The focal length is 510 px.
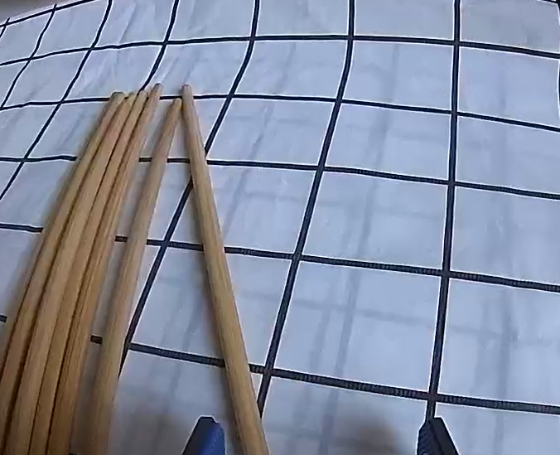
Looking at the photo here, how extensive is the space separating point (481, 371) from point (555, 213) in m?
0.066

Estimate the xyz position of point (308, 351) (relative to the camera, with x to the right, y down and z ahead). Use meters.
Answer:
(0.008, 0.035, 0.142)

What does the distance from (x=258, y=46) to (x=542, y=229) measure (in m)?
0.150

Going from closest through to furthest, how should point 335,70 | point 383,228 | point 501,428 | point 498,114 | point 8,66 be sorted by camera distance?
point 501,428, point 383,228, point 498,114, point 335,70, point 8,66

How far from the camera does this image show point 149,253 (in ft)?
0.566

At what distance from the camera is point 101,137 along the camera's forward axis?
8.25 inches

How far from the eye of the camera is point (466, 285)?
0.481ft

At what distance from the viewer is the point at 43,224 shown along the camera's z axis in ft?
0.622

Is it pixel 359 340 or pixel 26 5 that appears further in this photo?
pixel 26 5

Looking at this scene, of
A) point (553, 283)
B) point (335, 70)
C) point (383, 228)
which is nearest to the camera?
point (553, 283)

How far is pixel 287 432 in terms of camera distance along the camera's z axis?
0.129 meters

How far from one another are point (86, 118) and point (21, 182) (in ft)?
0.143

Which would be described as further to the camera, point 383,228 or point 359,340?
point 383,228

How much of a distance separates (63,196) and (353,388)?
0.437 ft

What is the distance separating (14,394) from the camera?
0.469 ft

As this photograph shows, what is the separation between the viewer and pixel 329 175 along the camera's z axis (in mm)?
181

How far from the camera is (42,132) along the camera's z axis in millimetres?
230

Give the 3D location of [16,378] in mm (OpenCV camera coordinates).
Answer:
(-87, 45, 145)

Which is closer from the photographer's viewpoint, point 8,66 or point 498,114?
point 498,114

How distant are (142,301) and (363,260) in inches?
2.85

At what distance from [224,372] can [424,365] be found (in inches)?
2.26

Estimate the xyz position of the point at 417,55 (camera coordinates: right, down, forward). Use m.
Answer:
(0.058, -0.077, 0.210)

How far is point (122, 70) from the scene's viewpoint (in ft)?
0.801
